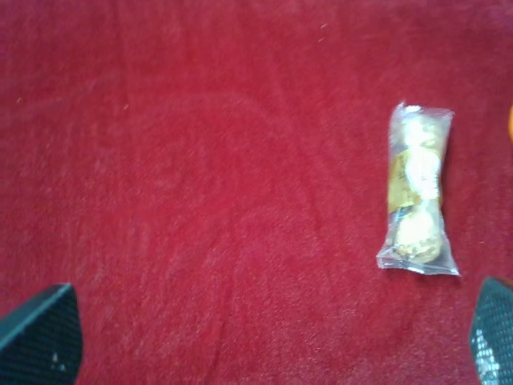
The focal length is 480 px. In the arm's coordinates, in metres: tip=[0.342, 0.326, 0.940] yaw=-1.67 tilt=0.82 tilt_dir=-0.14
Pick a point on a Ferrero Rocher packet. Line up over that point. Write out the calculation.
Ferrero Rocher packet: at (415, 246)
Where the gripper would land: (254, 374)
Gap right in the image ≈ 0.110 m
Gap up in the image ≈ 0.078 m
Image right, in the arm's axes = (cos(yaw), sin(yaw)) = (cos(-1.67), sin(-1.67)) = (-0.099, -0.995)
Image up, in the arm's axes = (-sin(yaw), cos(yaw)) = (0.995, -0.099)
Move = gap right * image right + gap up * image up = 0.110 * (-0.099, -0.995) + 0.078 * (0.995, -0.099) = (0.067, -0.117) m
New position = tip + move = (0.342, 0.326) + (0.067, -0.117) = (0.409, 0.209) m
Distance to move = sqrt(0.067^2 + (-0.117)^2) = 0.135 m
Already lined up (within 0.02 m)? 0.135 >= 0.02, so no
